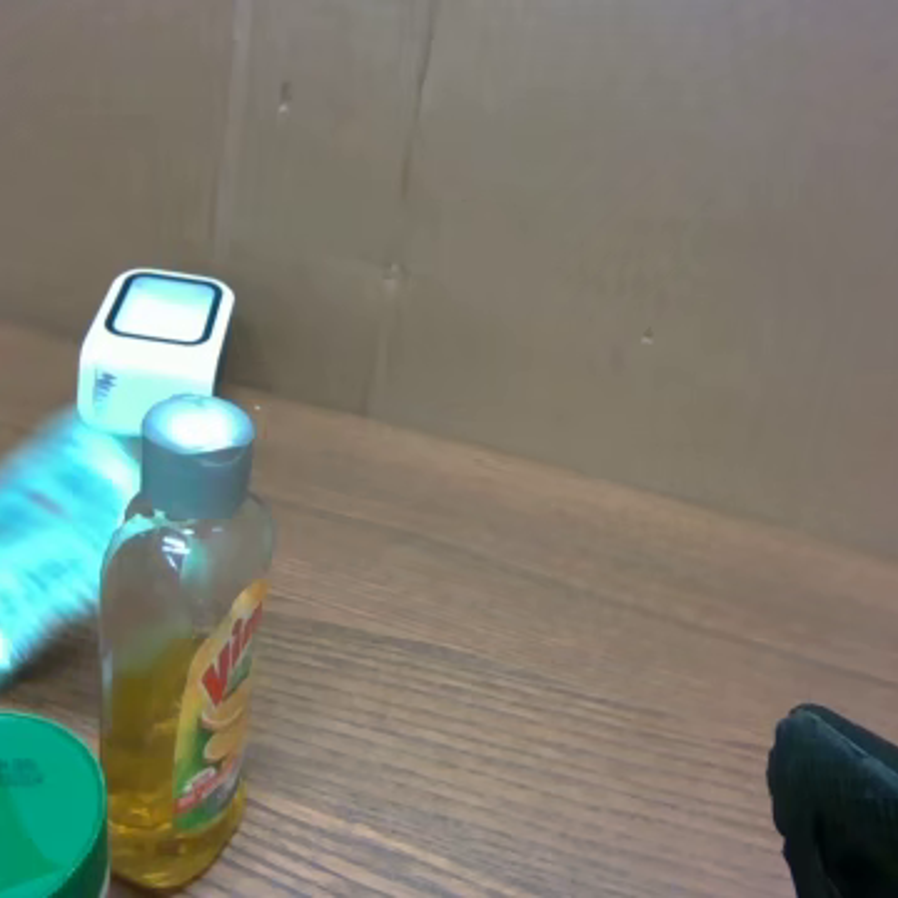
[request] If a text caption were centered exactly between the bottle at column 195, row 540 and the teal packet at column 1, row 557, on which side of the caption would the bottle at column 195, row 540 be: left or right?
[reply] right
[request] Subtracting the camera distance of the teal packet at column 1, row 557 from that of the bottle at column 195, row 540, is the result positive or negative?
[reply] negative
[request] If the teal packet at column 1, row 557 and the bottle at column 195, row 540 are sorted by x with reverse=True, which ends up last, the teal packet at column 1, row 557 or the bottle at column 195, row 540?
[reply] the teal packet
